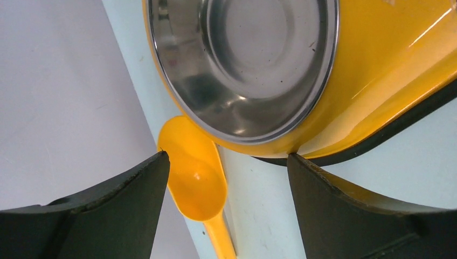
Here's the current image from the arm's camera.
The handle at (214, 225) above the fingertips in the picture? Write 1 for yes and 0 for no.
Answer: 0
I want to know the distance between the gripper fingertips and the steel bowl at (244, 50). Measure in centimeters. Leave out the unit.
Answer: 7.8
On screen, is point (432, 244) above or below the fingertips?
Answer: below
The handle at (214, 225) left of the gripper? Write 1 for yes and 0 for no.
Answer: 1
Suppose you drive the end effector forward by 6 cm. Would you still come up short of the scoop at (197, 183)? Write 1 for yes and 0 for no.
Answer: 0
